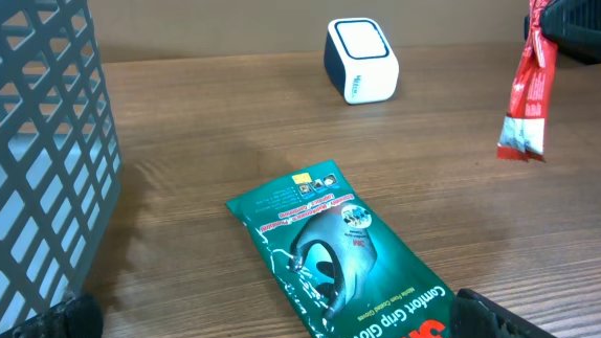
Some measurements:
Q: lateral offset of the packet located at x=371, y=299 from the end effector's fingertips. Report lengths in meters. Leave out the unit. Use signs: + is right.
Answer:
+0.079
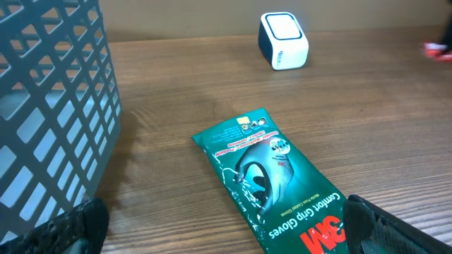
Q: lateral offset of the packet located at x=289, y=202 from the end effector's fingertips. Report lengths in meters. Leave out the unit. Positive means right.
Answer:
+0.079
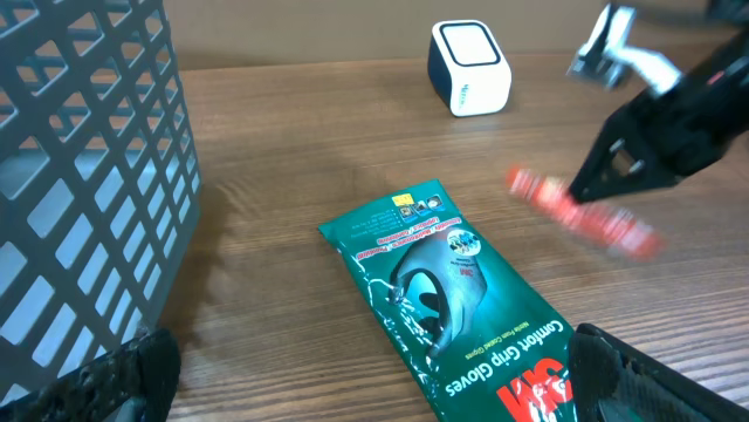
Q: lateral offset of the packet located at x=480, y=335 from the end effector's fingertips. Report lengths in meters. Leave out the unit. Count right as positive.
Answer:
+0.079
